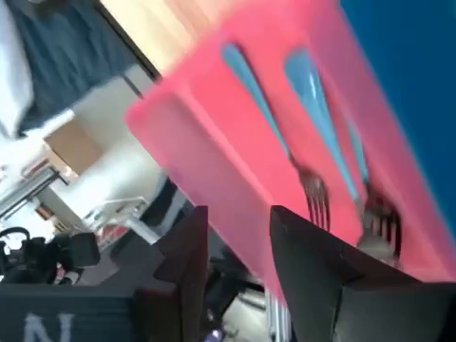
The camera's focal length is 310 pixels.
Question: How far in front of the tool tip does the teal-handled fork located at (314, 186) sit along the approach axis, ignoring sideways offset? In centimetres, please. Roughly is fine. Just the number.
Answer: 15

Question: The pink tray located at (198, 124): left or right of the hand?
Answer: left

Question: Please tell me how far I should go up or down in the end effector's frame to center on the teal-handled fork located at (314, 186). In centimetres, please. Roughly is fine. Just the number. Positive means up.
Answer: -5

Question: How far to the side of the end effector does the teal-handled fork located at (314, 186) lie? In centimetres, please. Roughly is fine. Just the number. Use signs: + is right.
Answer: +7

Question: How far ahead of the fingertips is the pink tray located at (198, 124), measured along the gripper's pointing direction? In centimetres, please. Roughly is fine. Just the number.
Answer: 20

